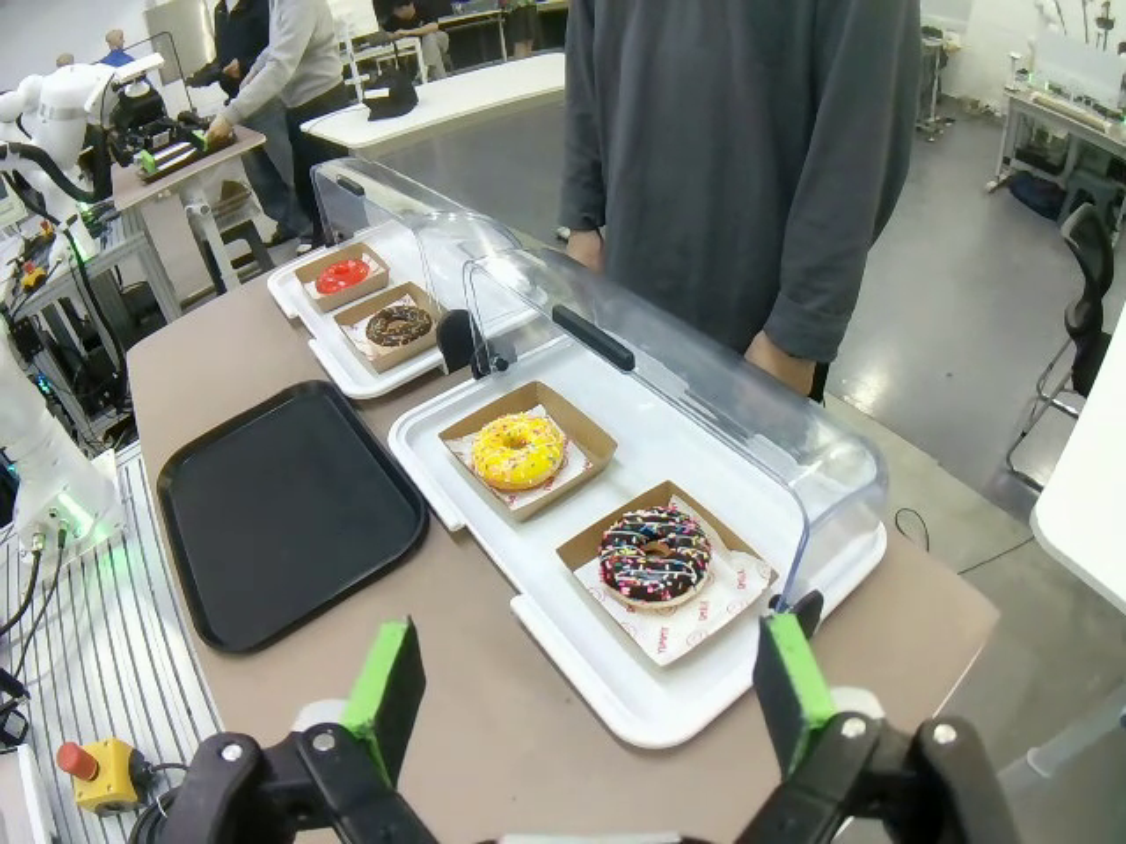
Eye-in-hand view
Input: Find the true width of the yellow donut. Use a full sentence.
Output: The real-world width of the yellow donut is close to 0.090 m.
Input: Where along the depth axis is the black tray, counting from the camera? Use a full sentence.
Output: The photo places the black tray at a depth of 0.637 m.
